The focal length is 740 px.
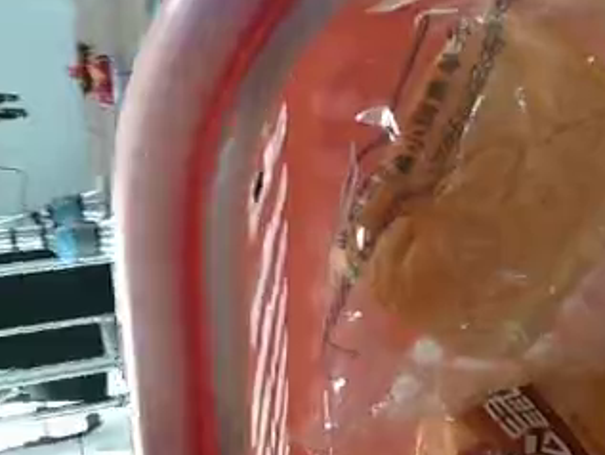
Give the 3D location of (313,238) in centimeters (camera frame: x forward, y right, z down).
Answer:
(22.8, 0.3, 0.3)

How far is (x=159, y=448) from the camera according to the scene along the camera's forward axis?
85 millimetres

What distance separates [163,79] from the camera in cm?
7.5

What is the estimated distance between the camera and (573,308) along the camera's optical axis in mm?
239

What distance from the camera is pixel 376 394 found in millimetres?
241

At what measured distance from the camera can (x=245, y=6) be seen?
0.073m

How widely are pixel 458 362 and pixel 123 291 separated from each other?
7.12 inches

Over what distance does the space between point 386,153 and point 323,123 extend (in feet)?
0.069

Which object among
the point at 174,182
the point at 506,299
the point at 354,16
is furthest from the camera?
the point at 506,299

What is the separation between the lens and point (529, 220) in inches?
9.02

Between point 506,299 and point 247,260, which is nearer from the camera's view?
point 247,260

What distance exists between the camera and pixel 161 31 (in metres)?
0.076

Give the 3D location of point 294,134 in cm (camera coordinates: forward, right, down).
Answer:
(22.3, -0.2, -2.7)

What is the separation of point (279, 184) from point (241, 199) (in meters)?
0.132

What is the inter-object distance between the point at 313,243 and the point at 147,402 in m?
0.147

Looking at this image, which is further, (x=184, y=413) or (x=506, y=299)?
(x=506, y=299)

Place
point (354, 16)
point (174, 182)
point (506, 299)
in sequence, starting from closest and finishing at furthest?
point (174, 182)
point (354, 16)
point (506, 299)

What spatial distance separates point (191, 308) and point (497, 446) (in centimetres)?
18.4

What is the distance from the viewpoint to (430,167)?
22.5 centimetres

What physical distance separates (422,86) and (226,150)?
0.486ft

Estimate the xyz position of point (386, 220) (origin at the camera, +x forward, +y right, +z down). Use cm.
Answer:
(22.6, 2.6, -0.2)

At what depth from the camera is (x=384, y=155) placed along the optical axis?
0.224 meters

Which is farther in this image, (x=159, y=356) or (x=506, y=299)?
(x=506, y=299)
